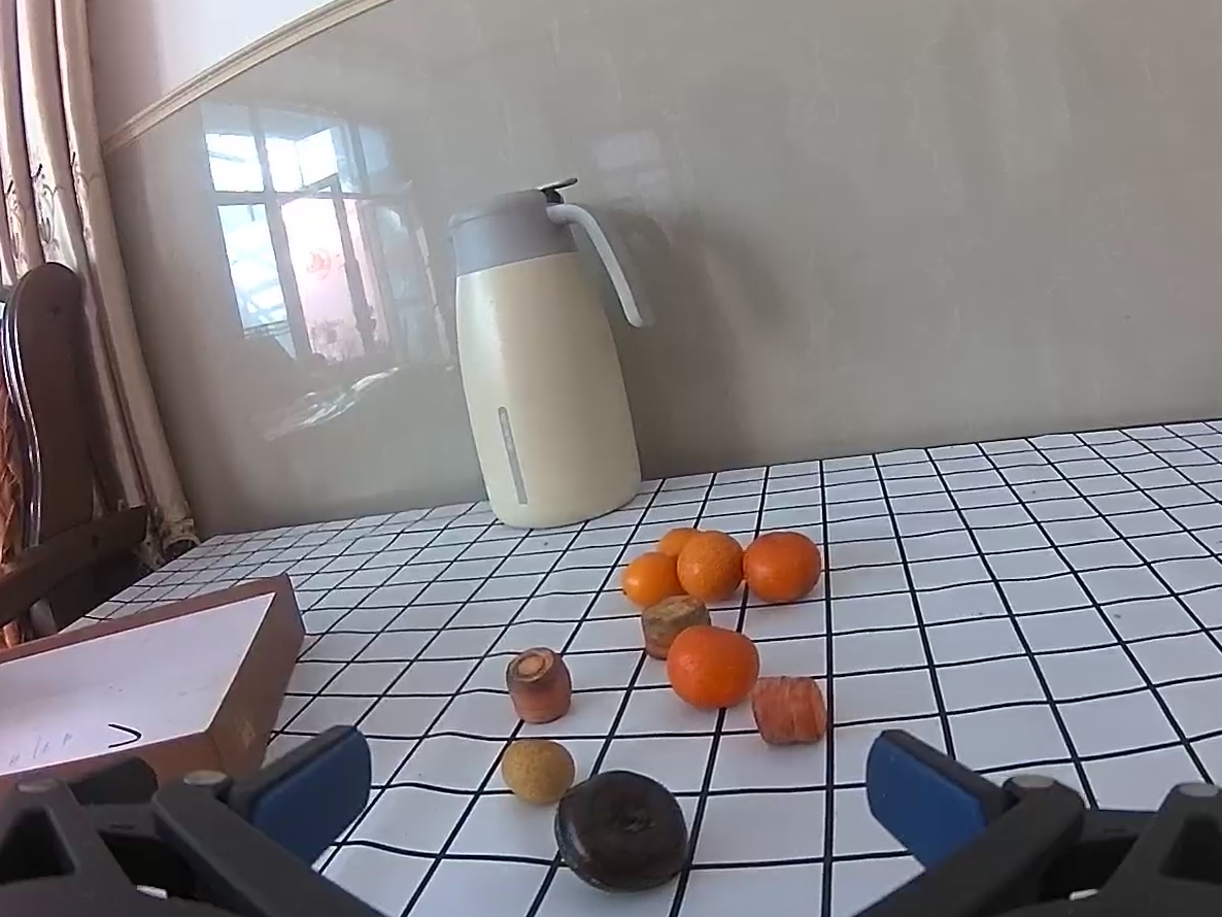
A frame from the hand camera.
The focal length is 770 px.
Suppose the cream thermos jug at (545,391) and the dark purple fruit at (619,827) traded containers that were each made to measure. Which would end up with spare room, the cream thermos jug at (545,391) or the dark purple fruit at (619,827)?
the dark purple fruit
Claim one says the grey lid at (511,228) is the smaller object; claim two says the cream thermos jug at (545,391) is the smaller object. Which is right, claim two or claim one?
claim one
